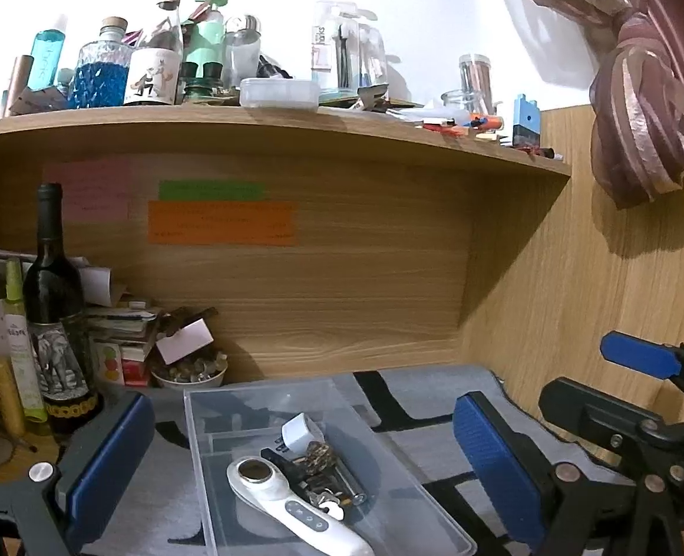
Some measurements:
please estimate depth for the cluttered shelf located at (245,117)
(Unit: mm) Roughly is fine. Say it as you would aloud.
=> Two hundred seventy millimetres.
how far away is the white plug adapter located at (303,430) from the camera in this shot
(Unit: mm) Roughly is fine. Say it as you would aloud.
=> Three hundred thirty-nine millimetres.
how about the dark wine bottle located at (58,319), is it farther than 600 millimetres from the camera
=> No.
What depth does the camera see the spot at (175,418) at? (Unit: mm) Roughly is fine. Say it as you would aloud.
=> Three hundred seventy-six millimetres.
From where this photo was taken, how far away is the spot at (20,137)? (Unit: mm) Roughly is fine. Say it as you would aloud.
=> Two hundred twenty-two millimetres.
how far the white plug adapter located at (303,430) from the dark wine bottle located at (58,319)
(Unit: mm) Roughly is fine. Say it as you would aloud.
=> Two hundred sixty-nine millimetres.
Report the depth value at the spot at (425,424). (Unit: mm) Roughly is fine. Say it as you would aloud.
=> Four hundred forty-three millimetres.
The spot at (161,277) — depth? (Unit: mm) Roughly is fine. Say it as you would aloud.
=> Four hundred seventy millimetres.
